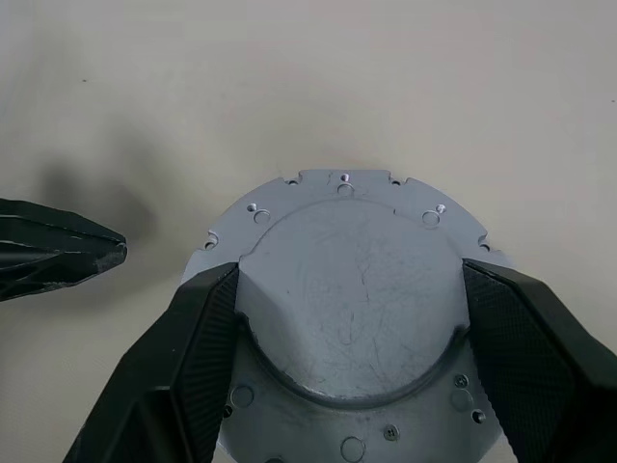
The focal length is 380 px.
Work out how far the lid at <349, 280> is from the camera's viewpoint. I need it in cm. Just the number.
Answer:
9.2
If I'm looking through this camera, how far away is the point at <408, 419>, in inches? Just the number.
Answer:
3.1
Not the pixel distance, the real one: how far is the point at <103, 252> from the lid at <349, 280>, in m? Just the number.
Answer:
0.062
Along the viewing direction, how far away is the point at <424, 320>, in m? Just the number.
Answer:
0.088
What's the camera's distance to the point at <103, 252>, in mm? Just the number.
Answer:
95
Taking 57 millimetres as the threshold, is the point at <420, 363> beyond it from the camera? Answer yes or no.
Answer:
Yes.
